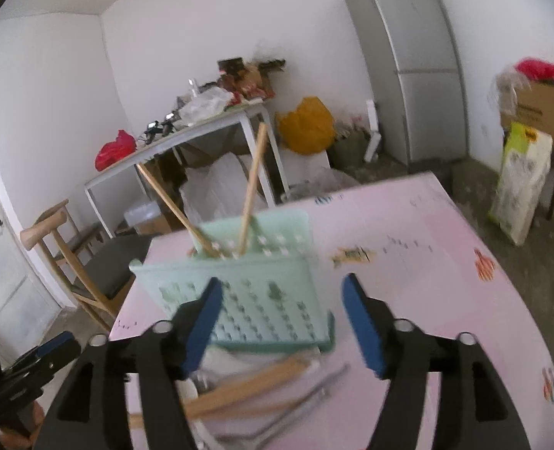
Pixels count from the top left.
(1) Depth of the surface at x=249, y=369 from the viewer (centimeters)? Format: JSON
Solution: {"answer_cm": 21.7}
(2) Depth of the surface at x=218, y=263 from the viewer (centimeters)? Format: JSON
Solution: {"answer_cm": 17.1}
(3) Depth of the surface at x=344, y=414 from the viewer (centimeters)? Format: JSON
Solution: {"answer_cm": 15.6}
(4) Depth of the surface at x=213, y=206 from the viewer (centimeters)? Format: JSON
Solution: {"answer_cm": 152.3}
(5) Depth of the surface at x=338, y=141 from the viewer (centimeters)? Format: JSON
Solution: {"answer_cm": 169.7}
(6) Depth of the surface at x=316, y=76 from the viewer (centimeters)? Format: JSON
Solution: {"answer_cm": 170.8}
